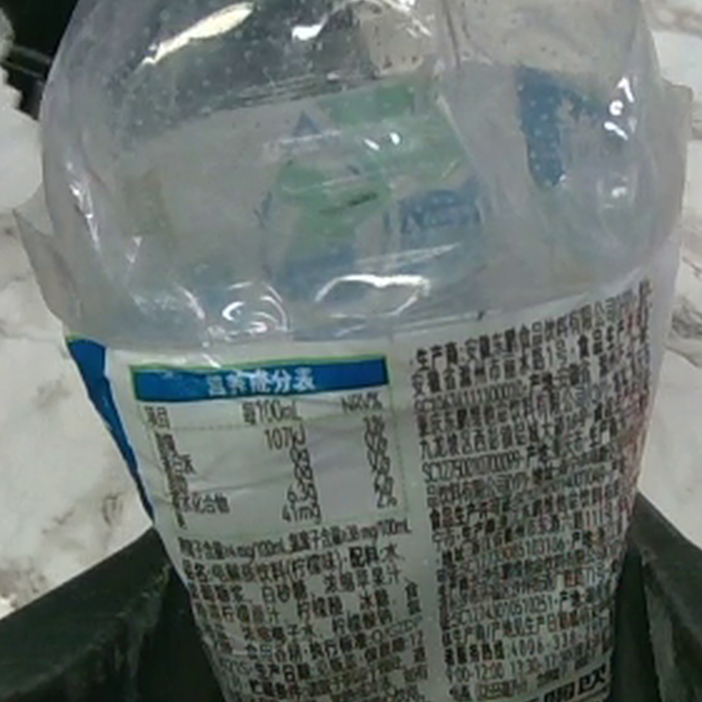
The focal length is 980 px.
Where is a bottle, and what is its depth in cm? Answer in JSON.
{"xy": [353, 218], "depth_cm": 8.0}
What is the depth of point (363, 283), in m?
0.08
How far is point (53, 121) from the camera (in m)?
0.09
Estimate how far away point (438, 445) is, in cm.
8.5
